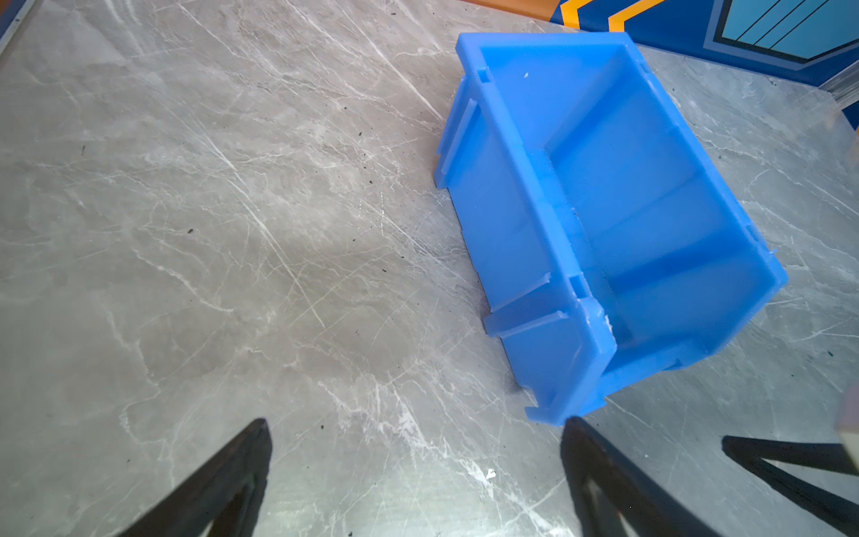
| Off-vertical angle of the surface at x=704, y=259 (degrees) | 4 |
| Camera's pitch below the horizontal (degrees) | 66 |
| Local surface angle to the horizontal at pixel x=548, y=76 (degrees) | 87 |
